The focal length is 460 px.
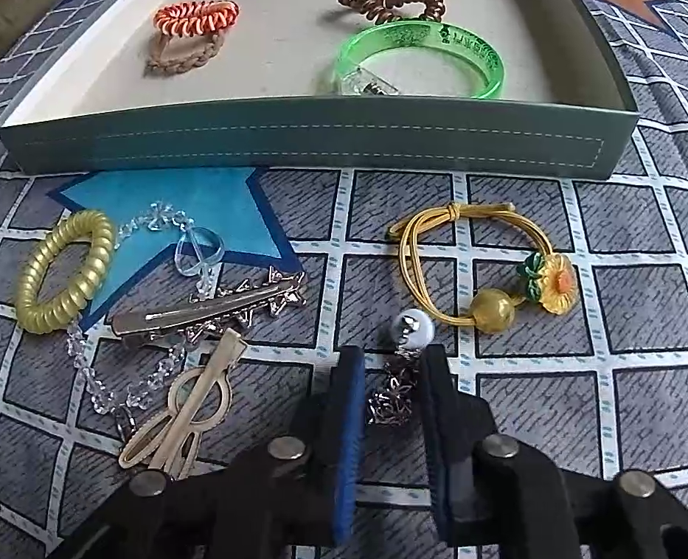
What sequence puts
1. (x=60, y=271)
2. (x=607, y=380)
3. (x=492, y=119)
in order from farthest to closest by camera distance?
1. (x=60, y=271)
2. (x=492, y=119)
3. (x=607, y=380)

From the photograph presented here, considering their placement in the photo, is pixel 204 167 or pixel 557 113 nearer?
pixel 557 113

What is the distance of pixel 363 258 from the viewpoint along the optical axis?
15.2 centimetres

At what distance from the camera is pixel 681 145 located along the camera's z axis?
16.5 cm

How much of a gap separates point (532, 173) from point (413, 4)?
151 millimetres

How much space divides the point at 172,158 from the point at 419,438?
145mm

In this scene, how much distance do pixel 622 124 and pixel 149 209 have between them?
0.185 metres

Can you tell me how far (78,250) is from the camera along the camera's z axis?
0.554 ft

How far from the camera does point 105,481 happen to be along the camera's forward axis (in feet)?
0.393

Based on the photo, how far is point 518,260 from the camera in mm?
144

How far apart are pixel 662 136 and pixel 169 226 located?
0.734ft

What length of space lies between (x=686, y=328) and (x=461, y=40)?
0.537 ft

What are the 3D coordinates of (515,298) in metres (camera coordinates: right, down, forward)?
(0.052, 0.006, 0.133)

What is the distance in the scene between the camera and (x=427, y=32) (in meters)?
0.199

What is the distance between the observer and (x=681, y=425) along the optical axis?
10.7cm

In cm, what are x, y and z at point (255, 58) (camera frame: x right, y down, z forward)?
(-4.9, -11.6, 21.8)

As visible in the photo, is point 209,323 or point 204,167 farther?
point 204,167

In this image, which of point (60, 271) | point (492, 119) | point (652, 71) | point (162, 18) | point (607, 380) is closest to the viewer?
point (607, 380)

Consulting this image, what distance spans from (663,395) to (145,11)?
0.382 m

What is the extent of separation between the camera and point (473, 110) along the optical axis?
0.138 m

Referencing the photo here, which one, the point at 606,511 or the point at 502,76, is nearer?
the point at 606,511

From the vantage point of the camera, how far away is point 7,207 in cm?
18.9

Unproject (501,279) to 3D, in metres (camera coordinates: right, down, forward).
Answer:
(0.051, 0.001, 0.142)
